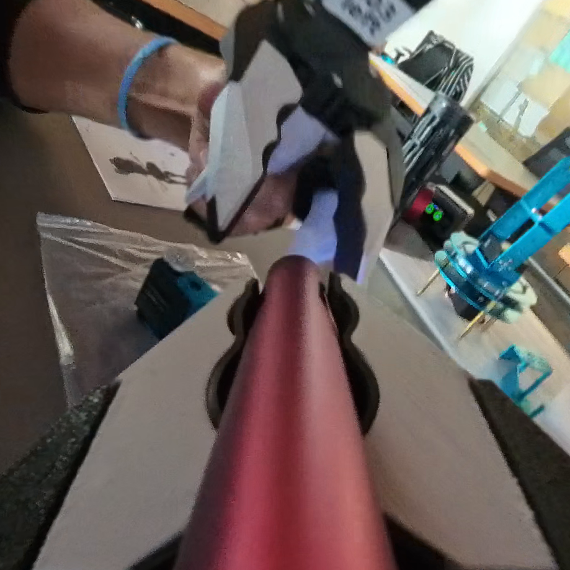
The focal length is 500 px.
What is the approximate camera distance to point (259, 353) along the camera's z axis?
8.6cm

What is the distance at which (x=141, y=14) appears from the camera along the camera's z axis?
1.158 metres

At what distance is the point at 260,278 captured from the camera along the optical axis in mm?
445

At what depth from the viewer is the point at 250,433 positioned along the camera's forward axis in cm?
6.4

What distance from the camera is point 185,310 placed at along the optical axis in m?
0.295

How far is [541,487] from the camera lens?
0.070m

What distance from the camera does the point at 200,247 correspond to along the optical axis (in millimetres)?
434

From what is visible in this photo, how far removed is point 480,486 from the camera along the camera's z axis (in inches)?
2.77
